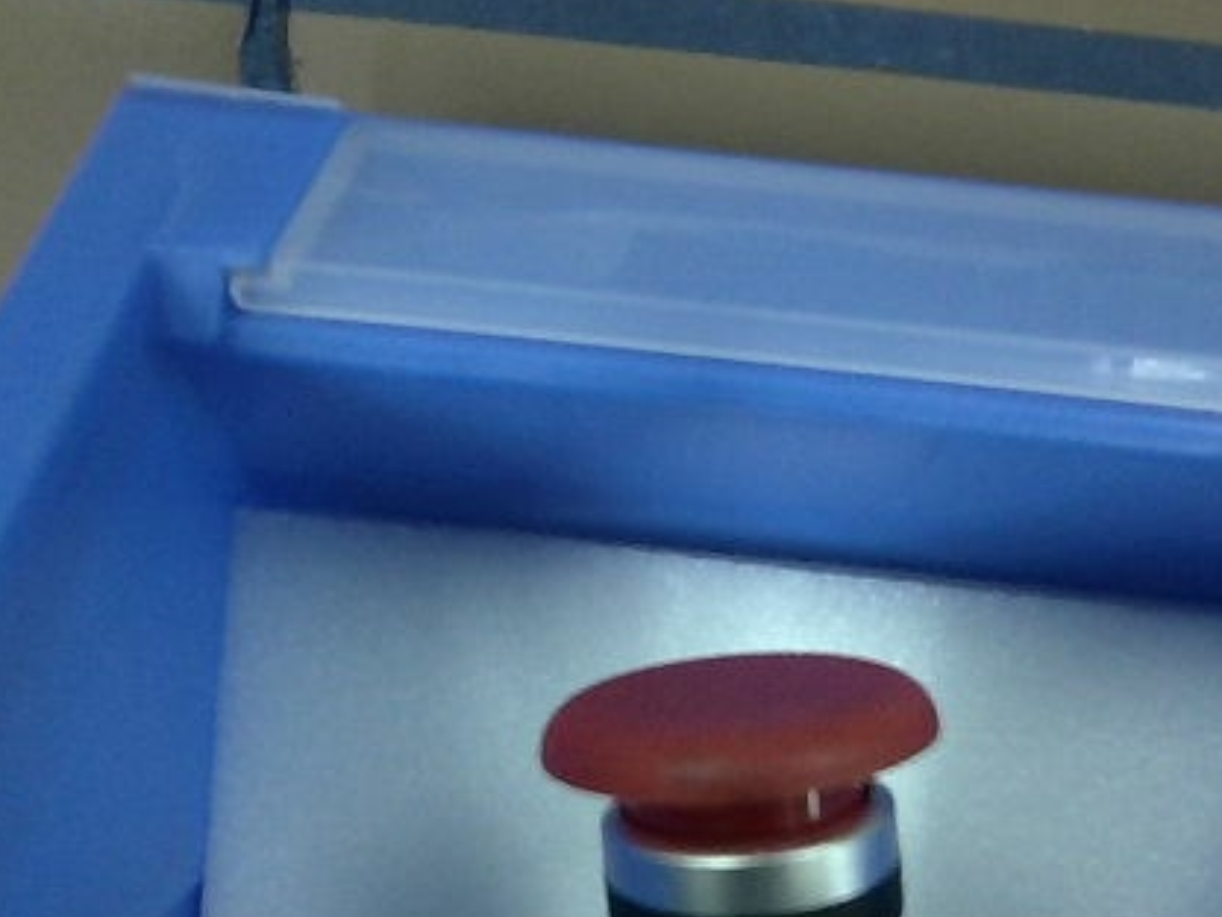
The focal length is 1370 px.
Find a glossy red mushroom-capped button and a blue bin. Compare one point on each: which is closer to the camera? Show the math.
Glossy red mushroom-capped button: at (721, 745), depth ≈ 12.8 cm
Blue bin: at (1217, 407), depth ≈ 14.9 cm
Compare the depths: 12.8 < 14.9
Answer: glossy red mushroom-capped button
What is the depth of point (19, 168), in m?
0.213
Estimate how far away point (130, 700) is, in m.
0.154
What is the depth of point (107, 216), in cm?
14.8
